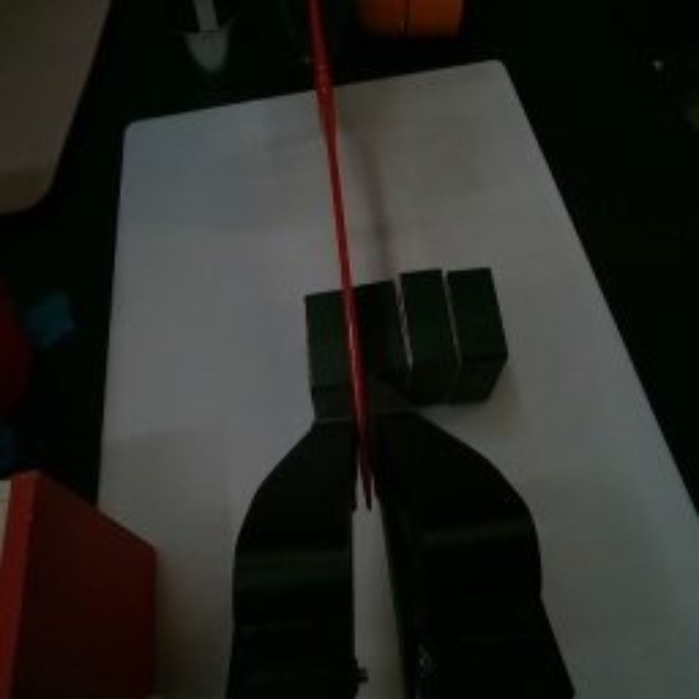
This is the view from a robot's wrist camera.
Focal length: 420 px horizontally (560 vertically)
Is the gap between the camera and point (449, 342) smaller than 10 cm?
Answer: No.
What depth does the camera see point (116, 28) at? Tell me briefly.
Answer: Estimated at 30.9 cm.
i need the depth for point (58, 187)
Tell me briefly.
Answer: Looks like 25.1 cm.
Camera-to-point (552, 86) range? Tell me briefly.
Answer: Around 26.8 cm.
